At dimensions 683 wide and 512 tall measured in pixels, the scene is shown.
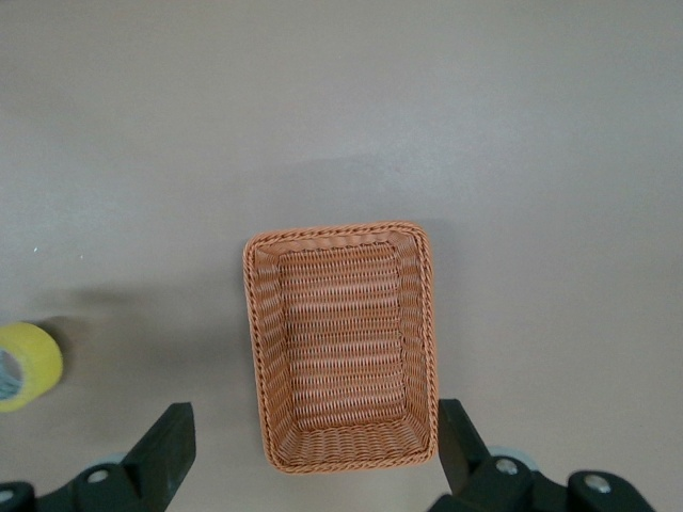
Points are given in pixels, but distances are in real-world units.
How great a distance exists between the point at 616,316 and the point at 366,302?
367 mm

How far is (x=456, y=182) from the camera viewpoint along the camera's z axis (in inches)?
22.79

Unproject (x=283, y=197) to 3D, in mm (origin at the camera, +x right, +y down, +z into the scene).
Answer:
(-86, -85, 584)

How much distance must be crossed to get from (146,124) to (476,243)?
0.494m

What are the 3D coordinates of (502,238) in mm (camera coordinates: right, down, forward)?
(225, -28, 588)

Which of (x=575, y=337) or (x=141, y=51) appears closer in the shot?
(x=141, y=51)

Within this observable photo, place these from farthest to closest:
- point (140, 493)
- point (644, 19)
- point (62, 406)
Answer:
1. point (62, 406)
2. point (644, 19)
3. point (140, 493)

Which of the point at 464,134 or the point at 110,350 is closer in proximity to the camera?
the point at 464,134

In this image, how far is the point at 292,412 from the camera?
61.9cm

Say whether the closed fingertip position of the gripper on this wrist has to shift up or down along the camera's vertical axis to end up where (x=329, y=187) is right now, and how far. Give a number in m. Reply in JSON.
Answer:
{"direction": "up", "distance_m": 0.159}

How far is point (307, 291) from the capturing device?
0.599 m

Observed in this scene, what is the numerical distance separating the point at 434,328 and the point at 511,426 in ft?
0.642

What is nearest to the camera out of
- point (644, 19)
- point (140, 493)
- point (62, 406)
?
point (140, 493)

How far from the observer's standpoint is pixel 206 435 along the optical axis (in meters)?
0.627

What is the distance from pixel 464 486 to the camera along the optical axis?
100 millimetres

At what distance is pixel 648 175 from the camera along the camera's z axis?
0.574 m

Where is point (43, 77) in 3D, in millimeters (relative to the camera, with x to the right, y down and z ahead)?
(-416, -250, 565)

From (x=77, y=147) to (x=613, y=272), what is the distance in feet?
2.577

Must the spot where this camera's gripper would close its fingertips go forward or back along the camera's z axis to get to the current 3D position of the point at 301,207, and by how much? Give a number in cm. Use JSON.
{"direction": "forward", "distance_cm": 42.2}

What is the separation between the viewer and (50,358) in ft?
1.871

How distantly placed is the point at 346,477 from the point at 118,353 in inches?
15.46

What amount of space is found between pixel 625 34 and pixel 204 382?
76.8cm

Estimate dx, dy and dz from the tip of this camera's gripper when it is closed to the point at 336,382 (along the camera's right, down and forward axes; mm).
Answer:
(0, 126, 450)

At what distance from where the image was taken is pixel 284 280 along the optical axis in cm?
59.7

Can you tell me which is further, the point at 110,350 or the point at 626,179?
the point at 110,350

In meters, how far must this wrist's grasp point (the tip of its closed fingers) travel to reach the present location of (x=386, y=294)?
0.440

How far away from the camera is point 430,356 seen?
0.550 metres
